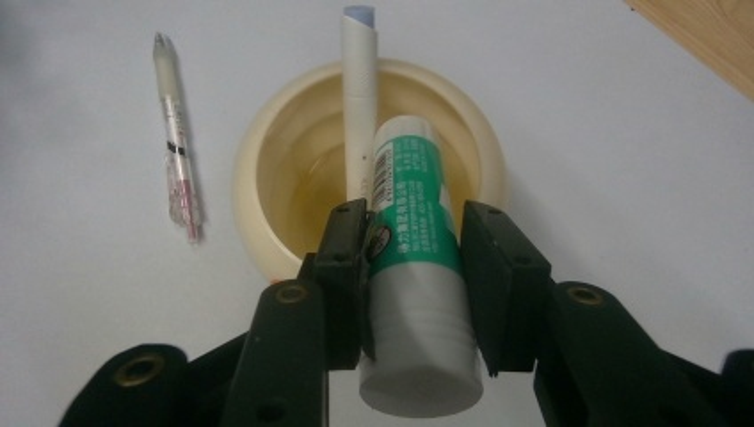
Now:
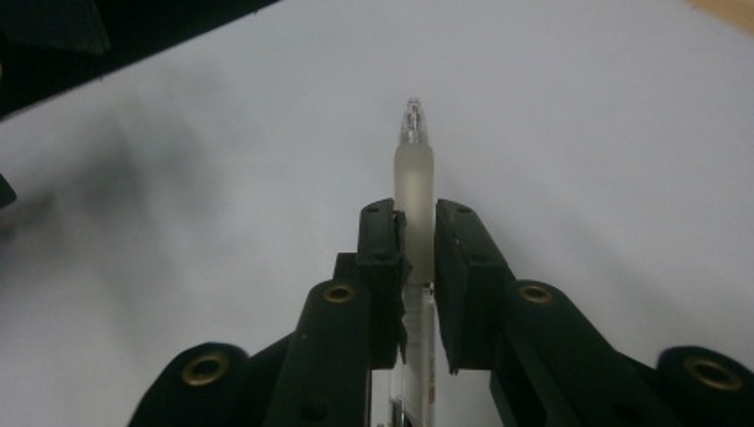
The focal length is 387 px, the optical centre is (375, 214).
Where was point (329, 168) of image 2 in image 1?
[126, 17]
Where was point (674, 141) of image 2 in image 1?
out of view
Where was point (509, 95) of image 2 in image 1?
out of view
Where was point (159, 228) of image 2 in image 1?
out of view
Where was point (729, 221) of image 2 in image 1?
[420, 30]
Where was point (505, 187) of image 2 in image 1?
[265, 20]
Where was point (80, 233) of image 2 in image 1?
out of view
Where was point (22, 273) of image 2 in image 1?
out of view
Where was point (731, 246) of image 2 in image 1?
[416, 47]
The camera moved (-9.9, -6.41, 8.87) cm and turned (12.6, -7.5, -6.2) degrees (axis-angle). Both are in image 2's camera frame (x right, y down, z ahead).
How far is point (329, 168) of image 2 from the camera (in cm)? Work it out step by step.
In image 1: (126, 17)
Lens distortion: small
Corrected for the turn = (126, 17) rotated by (-12.6, 7.5, 6.2) degrees = (224, 105)
Disparity in x = 224 − 329 = -105 px
Pixels from centre = 224 − 375 = -151 px
Depth = (focal length × move right − pixels from centre × move ahead) / disparity = (387 × (-9.9) − (-151) × 8.87) / (-105) = (-3831.3 − (-1339.37)) / (-105) = -2491.93 / (-105) = 23.7 cm
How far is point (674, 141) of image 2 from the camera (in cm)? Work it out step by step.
In image 1: out of view, so can't triangulate
Estimated depth ≈ 21.5 cm
